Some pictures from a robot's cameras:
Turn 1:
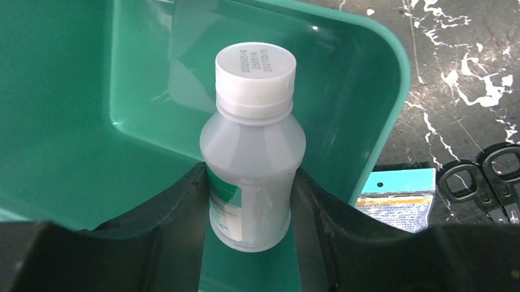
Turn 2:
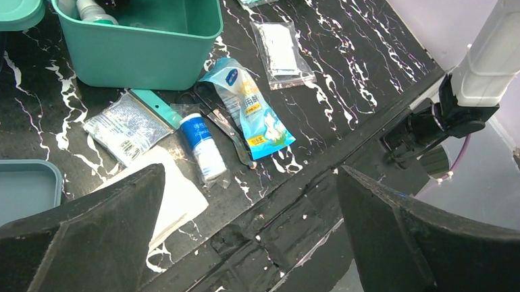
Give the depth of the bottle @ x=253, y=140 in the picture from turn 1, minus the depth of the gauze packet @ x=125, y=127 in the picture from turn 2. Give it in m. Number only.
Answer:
-0.24
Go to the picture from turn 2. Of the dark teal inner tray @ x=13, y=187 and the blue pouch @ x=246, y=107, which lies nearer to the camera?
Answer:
dark teal inner tray
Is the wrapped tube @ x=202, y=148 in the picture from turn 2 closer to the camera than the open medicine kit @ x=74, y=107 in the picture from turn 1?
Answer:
No
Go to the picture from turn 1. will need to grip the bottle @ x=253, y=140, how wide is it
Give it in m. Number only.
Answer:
0.04
